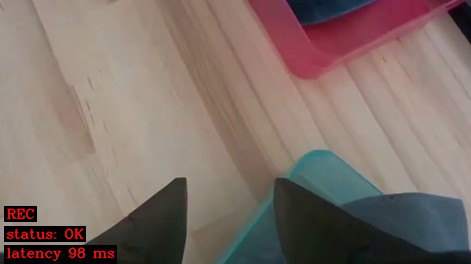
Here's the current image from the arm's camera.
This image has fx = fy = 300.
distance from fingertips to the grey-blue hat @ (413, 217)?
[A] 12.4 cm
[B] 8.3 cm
A
